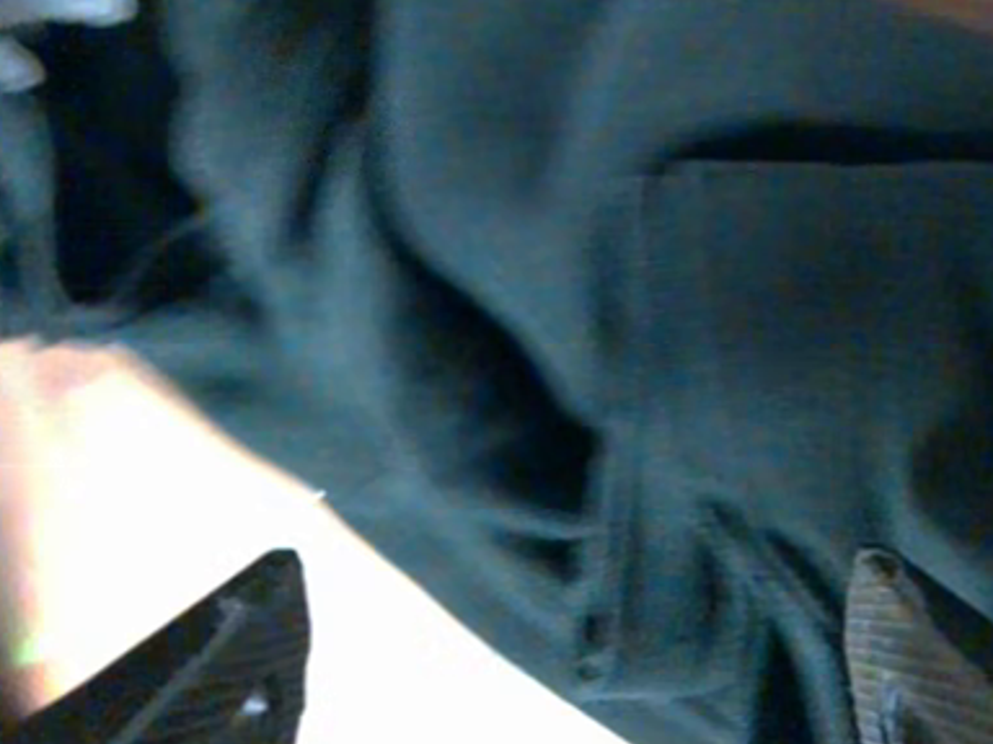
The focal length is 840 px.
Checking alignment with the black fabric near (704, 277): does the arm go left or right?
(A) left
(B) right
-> B
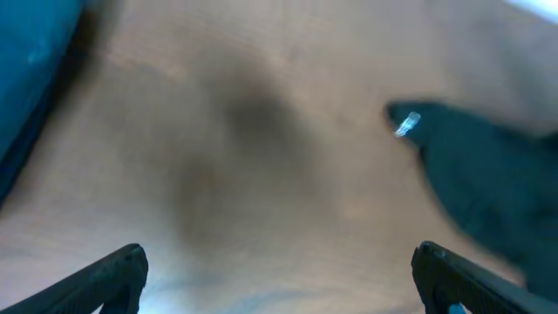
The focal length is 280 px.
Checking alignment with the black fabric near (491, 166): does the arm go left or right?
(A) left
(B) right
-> B
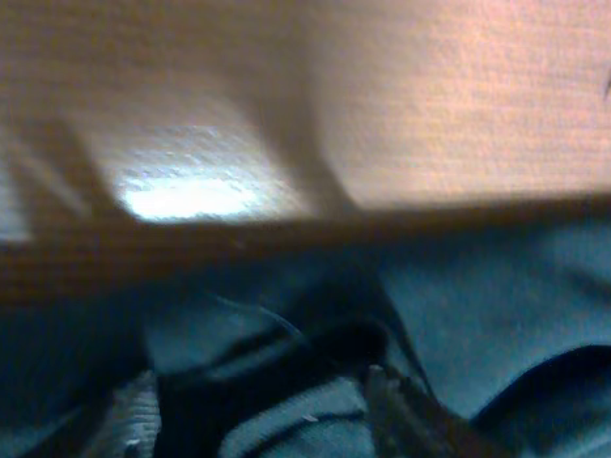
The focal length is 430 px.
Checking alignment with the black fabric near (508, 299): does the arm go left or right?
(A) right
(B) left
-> A
